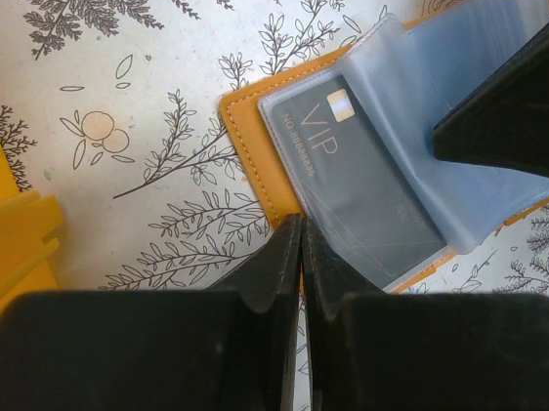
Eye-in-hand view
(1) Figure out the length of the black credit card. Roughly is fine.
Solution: 0.09 meters
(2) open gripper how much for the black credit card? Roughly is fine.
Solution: 0.04 meters
